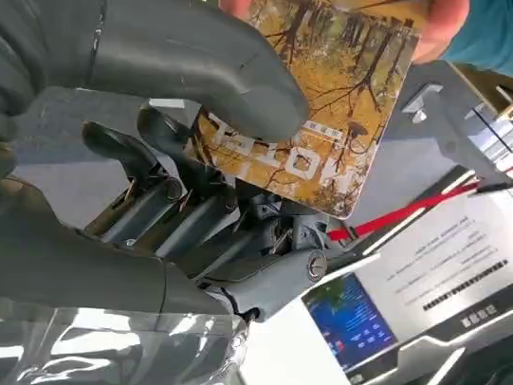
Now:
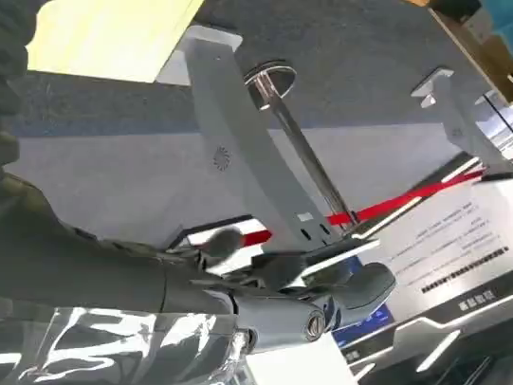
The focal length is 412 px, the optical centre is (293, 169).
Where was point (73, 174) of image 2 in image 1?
[67, 201]
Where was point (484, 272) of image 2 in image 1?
[484, 286]
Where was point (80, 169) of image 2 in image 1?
[74, 195]
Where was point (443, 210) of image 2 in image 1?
[440, 226]
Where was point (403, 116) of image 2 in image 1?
[395, 132]
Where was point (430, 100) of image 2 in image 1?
[421, 116]
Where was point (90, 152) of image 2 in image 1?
[84, 177]
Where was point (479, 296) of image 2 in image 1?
[481, 311]
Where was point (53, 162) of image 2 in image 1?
[47, 189]
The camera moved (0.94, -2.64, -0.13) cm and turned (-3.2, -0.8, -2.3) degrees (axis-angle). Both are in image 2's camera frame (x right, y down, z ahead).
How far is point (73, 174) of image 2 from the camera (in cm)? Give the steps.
Same point in image 1: (67, 201)
Lens distortion: small
Corrected for the turn = (67, 201) rotated by (3.2, 0.8, 2.3) degrees = (74, 169)
Parallax in y = 169 - 174 = -5 px, too small to triangulate
Depth ~ 203.9 cm
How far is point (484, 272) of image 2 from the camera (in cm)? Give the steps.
Same point in image 1: (484, 286)
Lens distortion: small
Corrected for the turn = (484, 286) rotated by (3.2, 0.8, 2.3) degrees = (484, 270)
Parallax in y = 270 - 272 = -2 px, too small to triangulate
Depth ~ 547.4 cm
